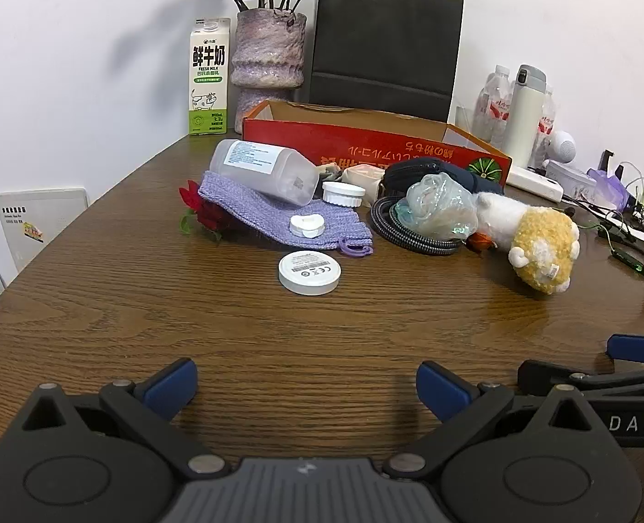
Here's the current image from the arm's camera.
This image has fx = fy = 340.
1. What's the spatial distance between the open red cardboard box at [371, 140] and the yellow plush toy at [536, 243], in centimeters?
21.2cm
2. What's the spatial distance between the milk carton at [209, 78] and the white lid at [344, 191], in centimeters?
42.6cm
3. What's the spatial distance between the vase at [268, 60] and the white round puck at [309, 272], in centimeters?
45.8cm
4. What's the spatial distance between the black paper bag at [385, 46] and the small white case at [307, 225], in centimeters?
45.0cm
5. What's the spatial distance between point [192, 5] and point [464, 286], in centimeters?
74.1cm
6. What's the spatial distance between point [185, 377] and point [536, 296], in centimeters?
26.5cm
